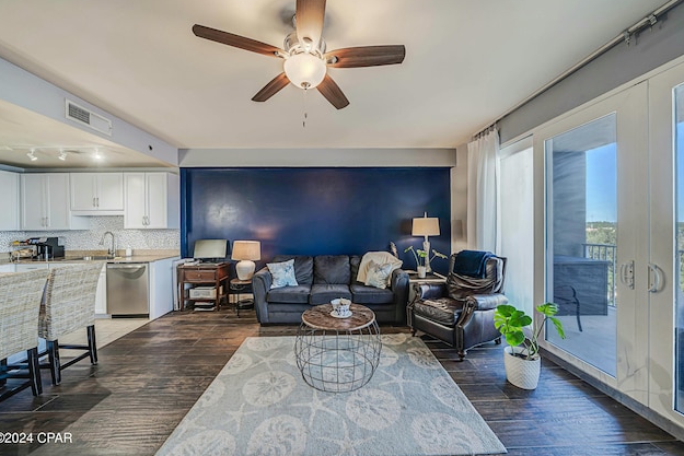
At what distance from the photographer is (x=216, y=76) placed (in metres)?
2.37

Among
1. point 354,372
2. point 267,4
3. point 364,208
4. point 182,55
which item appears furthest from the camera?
point 364,208

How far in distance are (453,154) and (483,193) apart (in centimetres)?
122

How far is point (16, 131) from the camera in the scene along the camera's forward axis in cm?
287

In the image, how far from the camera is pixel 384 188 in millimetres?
4762

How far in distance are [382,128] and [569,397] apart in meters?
3.37

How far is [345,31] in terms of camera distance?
5.98 ft

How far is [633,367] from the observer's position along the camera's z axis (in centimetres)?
195

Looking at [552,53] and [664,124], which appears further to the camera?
[552,53]

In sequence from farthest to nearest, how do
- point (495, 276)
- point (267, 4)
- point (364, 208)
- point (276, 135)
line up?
point (364, 208), point (276, 135), point (495, 276), point (267, 4)

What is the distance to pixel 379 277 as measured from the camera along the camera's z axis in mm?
3889

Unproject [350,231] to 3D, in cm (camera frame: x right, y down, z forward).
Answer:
(16, 6, 477)

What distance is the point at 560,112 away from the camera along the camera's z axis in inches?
99.9

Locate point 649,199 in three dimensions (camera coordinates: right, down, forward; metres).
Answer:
(2.10, -0.19, 1.83)

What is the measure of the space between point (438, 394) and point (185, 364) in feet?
7.79

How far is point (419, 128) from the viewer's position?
12.1 ft

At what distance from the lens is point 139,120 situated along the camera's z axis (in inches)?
133

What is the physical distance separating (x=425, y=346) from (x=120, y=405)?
2.81 m

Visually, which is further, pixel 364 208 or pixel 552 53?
pixel 364 208

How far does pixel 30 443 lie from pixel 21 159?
14.0 ft

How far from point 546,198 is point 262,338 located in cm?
352

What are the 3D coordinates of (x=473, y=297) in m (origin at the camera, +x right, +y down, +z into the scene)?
(1.37, 0.73, 2.82)

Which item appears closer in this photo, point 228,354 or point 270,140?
point 228,354
